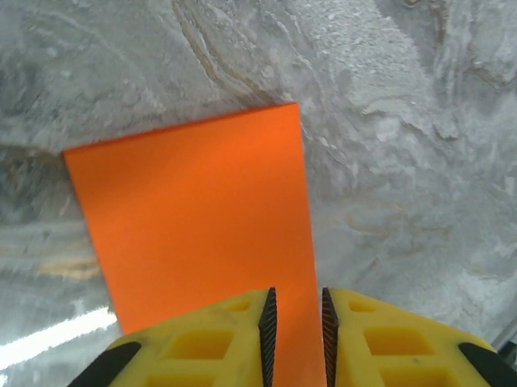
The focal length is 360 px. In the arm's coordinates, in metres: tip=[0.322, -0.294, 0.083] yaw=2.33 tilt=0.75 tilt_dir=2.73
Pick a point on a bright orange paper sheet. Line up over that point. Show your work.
Bright orange paper sheet: pixel (196, 207)
Where the gripper would land: (195, 241)
Error right in the picture ≈ 0.001 m
Error up in the picture ≈ 0.014 m
Picture right, in the arm's axes = (cos(yaw), sin(yaw)) = (cos(2.33), sin(2.33)) = (-0.688, 0.725)
Picture up, in the arm's axes = (-sin(yaw), cos(yaw)) = (-0.725, -0.688)
Move = error right × picture right + error up × picture up = 0.001 × (-0.688, 0.725) + 0.014 × (-0.725, -0.688) = (-0.011, -0.009) m
Goal = tip + move = (0.322, -0.294) + (-0.011, -0.009) = (0.311, -0.303) m
Distance to move = √((-0.011)² + (-0.009)²) = 0.014 m
Lined up already (within 0.02 m)? 0.014 < 0.02, so yes
